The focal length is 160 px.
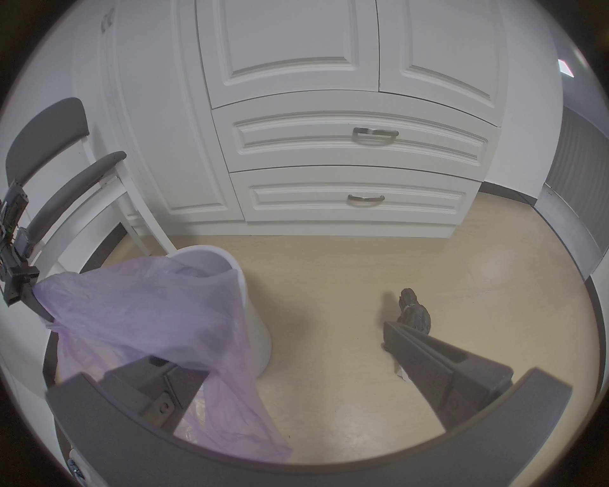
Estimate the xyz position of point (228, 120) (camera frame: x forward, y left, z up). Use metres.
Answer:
(0.325, 0.187, 0.306)

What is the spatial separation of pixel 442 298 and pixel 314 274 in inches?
15.42

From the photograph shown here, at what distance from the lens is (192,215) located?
0.559 meters

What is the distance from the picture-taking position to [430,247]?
514mm

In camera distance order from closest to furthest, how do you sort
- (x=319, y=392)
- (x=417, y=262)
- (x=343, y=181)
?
1. (x=319, y=392)
2. (x=343, y=181)
3. (x=417, y=262)

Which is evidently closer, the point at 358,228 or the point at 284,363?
the point at 284,363

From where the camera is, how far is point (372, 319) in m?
0.371

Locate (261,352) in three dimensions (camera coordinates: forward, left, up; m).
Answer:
(0.272, 0.081, -0.207)

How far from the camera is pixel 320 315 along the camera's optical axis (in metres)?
0.393

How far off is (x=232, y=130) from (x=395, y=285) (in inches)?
23.91

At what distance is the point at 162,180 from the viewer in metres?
0.452

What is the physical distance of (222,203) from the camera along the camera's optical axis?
0.516 metres

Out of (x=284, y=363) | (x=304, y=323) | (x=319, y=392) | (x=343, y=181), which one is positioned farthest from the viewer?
(x=343, y=181)

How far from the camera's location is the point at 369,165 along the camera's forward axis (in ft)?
1.255

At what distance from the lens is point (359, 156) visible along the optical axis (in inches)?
14.59

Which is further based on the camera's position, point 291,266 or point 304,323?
point 291,266

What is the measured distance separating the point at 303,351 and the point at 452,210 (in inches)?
24.68

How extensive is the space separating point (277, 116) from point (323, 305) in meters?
0.479

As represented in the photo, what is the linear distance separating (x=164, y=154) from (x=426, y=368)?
0.689 metres

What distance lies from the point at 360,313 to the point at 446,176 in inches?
17.94

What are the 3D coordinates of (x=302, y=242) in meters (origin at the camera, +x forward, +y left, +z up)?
(0.581, 0.007, 0.006)

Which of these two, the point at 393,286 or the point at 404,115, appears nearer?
the point at 404,115

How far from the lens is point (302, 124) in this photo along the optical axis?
330mm
